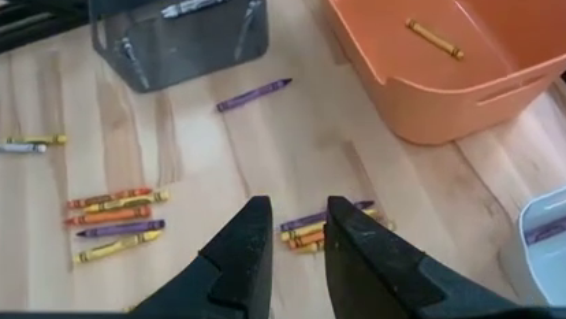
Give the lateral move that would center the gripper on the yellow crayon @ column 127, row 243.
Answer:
left: 145 millimeters
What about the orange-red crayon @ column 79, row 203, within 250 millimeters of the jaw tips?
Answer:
no
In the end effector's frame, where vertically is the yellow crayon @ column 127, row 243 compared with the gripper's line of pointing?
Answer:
down: 185 millimeters
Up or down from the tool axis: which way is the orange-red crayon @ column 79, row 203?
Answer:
down
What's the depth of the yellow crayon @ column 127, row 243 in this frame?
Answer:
437 millimeters
